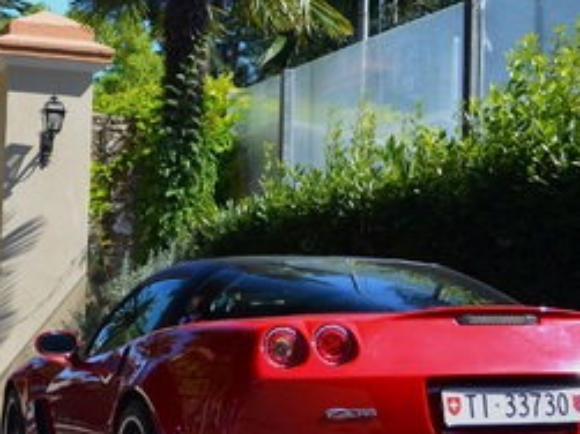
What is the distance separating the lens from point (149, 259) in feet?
50.1

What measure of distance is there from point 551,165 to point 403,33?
4.80m

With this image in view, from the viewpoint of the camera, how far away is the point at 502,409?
517 centimetres

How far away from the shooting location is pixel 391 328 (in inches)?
205

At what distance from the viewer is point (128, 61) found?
134 feet

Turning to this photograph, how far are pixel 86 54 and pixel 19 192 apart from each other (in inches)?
56.4

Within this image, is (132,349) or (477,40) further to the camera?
(477,40)

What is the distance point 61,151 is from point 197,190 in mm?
3015

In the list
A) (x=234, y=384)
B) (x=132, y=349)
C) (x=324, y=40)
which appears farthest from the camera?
(x=324, y=40)

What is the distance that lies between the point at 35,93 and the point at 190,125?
3.03 metres

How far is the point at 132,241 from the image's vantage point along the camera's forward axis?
16.7 meters

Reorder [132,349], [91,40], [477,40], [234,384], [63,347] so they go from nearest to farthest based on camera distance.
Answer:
[234,384] → [132,349] → [63,347] → [477,40] → [91,40]

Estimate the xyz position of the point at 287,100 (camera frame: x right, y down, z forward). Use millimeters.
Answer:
(-29, -1222, 15365)

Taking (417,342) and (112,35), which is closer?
(417,342)

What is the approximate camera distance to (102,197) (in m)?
16.8

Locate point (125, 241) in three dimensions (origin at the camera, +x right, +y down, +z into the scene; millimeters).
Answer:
(-1901, 281, 16820)

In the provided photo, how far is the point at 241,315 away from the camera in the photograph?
594 cm

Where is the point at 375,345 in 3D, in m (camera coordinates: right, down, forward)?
(0.30, 0.45, 5.15)

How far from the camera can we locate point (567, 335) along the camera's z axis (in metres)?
5.39

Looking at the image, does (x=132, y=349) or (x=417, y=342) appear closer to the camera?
(x=417, y=342)

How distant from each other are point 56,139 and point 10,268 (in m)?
1.29

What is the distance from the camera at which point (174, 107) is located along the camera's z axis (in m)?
16.1

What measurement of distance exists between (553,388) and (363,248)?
16.3 ft
